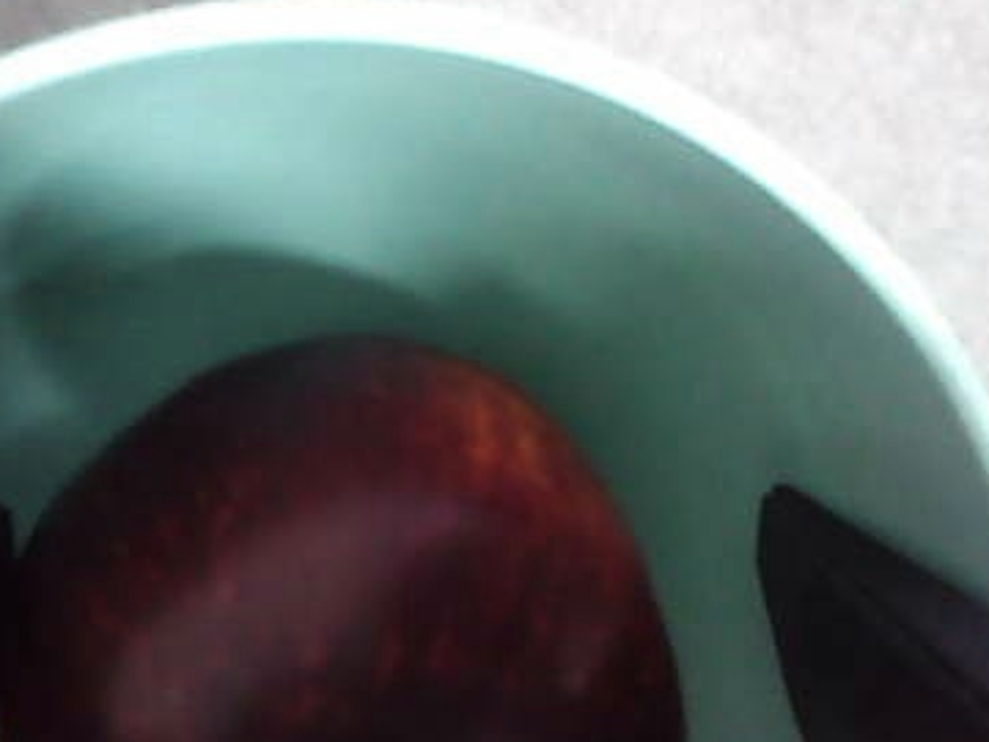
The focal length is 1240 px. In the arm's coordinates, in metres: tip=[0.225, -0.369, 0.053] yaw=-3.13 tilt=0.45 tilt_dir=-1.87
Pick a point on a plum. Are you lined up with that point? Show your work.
Plum: pixel (347, 627)
Spot straight below the gripper: (401, 529)
Gap right in the picture ≈ -0.009 m
Gap up in the picture ≈ -0.003 m
Picture right, in the arm's axes = (cos(yaw), sin(yaw)) = (cos(-3.13), sin(-3.13)) = (-1.000, -0.012)
Picture up, in the arm's axes = (-sin(yaw), cos(yaw)) = (0.012, -1.000)
Move = gap right × picture right + gap up × picture up = -0.009 × (-1.000, -0.012) + (-0.003) × (0.012, -1.000) = (0.009, 0.003) m
Goal = tip + move = (0.225, -0.369) + (0.009, 0.003) = (0.234, -0.366) m
Length of the move = √(0.009² + 0.003²) = 0.009 m
Lined up (within 0.02 m)? 0.009 < 0.02, so yes
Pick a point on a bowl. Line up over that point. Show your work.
Bowl: pixel (317, 136)
Spot straight below the gripper: (401, 529)
Gap right in the picture ≈ -0.009 m
Gap up in the picture ≈ 0.038 m
Picture right, in the arm's axes = (cos(yaw), sin(yaw)) = (cos(-3.13), sin(-3.13)) = (-1.000, -0.012)
Picture up, in the arm's axes = (-sin(yaw), cos(yaw)) = (0.012, -1.000)
Move = gap right × picture right + gap up × picture up = -0.009 × (-1.000, -0.012) + 0.038 × (0.012, -1.000) = (0.009, -0.038) m
Goal = tip + move = (0.225, -0.369) + (0.009, -0.038) = (0.234, -0.407) m
Length of the move = √(0.009² + (-0.038)²) = 0.039 m
Lined up before the move (within 0.02 m)? 0.039 ≥ 0.02, so no
